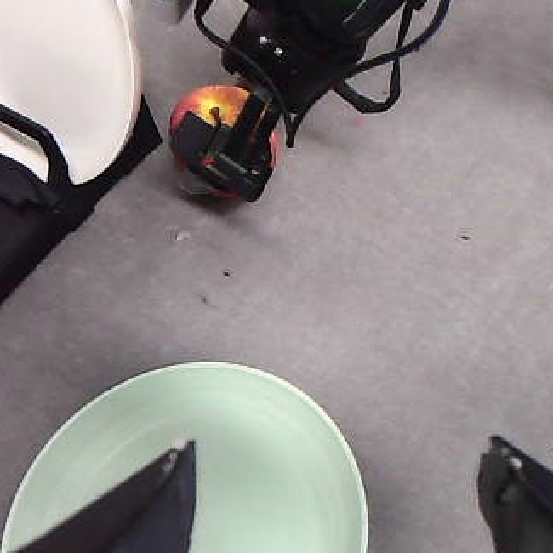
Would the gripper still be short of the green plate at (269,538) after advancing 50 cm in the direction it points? no
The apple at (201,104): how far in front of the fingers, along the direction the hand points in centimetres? 43.2 cm
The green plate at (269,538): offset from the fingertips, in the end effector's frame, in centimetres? left 4.0 cm, then down 20.1 cm, then forward 24.7 cm
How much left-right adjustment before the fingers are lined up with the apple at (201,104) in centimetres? left 9.6 cm
